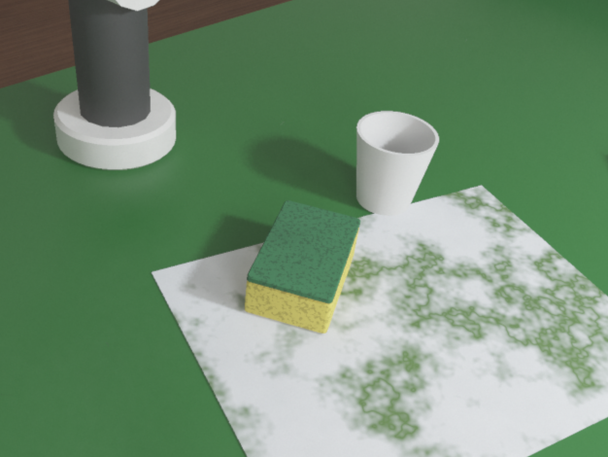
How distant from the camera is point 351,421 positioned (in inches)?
18.93

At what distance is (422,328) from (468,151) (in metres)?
0.28

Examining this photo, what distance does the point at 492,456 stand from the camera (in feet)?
1.55

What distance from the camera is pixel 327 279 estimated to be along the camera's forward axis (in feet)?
1.74

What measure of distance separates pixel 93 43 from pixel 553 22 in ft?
2.49

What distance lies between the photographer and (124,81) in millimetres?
643

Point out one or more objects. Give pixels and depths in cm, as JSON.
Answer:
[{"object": "sponge", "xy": [302, 266], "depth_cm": 53.8}, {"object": "cup", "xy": [390, 170], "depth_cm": 62.2}]

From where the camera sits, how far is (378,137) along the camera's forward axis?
2.208 ft

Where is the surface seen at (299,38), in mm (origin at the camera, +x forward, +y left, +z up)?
(949, 6, 256)

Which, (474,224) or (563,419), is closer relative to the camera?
(563,419)

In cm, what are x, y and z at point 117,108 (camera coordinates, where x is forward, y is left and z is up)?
(65.6, 17.4, 11.2)

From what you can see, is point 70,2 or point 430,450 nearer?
point 430,450

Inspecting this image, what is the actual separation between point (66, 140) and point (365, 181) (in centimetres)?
28.4

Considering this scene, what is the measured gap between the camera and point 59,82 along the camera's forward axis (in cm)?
79.2

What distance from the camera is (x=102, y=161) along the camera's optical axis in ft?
2.18

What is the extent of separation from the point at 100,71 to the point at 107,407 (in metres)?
0.31

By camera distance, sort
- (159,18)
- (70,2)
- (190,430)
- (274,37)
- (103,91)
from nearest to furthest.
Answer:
(190,430)
(70,2)
(103,91)
(274,37)
(159,18)

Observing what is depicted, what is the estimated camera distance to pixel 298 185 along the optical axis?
689mm
